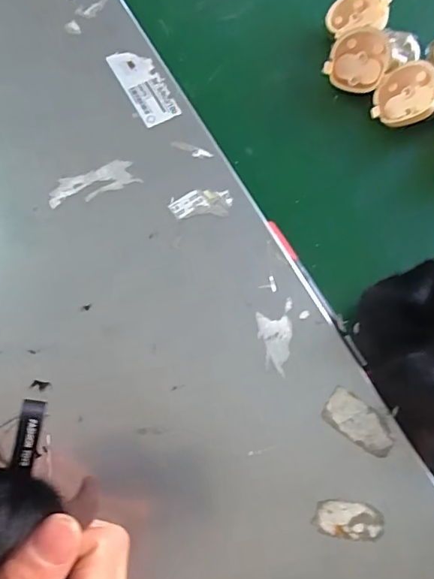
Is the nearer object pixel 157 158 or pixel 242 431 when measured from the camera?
pixel 242 431

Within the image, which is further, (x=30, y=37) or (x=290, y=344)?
(x=30, y=37)

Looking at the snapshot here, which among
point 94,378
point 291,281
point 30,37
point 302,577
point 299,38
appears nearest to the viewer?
point 302,577

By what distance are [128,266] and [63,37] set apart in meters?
0.219

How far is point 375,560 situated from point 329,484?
51 mm

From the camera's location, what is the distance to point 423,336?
32.4 centimetres

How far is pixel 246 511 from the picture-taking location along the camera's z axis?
11.45 inches

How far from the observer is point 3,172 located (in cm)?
36.0

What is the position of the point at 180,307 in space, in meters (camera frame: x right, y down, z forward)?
(-0.026, 0.013, 0.336)

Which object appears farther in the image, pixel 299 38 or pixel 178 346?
pixel 299 38

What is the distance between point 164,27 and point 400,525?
0.462 m

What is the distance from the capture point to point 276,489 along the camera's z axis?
29.8 cm

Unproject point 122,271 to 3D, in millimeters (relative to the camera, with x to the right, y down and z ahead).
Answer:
(-69, -13, 344)

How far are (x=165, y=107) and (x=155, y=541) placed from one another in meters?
0.325

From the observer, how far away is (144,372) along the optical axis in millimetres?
319

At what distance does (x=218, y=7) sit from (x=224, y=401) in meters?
0.372

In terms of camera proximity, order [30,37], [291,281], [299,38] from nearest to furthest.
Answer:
[291,281], [30,37], [299,38]

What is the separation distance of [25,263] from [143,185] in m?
0.109

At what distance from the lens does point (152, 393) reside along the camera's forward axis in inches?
12.38

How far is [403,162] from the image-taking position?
17.12 inches

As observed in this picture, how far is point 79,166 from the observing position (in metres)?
0.370

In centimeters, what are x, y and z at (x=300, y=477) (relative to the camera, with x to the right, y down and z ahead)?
(5.4, 12.2, 30.2)

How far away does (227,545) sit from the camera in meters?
0.284
